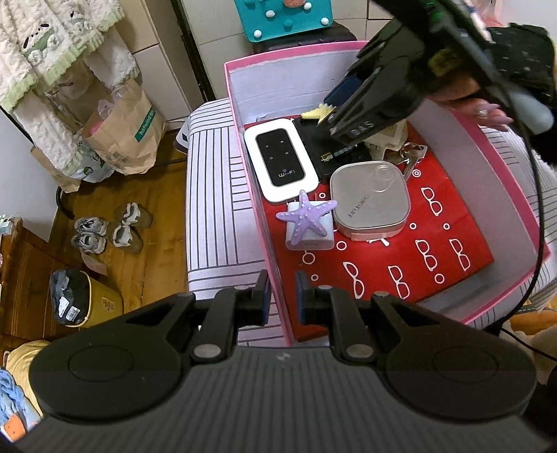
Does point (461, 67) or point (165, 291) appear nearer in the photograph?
point (461, 67)

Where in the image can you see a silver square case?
[371,200]

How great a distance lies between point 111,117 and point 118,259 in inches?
24.58

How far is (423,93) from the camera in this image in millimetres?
125

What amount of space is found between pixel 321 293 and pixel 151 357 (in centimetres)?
7.1

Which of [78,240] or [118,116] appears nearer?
[118,116]

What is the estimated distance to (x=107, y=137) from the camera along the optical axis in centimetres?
79.4

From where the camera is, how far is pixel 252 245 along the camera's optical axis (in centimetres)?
25.8

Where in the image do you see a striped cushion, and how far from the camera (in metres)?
(219, 209), 0.282 metres

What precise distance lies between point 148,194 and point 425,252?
1236mm

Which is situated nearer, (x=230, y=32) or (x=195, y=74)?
(x=230, y=32)

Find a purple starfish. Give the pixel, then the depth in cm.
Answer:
(306,216), 22.4 cm

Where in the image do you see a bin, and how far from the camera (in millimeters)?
[79, 300], 647 millimeters

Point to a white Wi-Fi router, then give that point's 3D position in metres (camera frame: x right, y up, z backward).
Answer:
(280, 160), at (0.000, 0.059, -0.273)

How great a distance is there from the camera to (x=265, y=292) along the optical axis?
4.26 inches

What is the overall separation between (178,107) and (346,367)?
4.533 ft

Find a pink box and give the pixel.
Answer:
(274, 244)

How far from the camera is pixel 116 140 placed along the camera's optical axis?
829 mm

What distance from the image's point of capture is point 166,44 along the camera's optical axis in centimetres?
89.2

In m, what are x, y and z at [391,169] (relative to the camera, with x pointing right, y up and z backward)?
(0.108, 0.044, -0.234)

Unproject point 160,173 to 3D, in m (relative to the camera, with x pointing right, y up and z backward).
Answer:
(-0.609, 0.216, -1.209)

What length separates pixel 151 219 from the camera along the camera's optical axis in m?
1.084

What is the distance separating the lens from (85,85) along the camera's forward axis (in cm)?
83.5
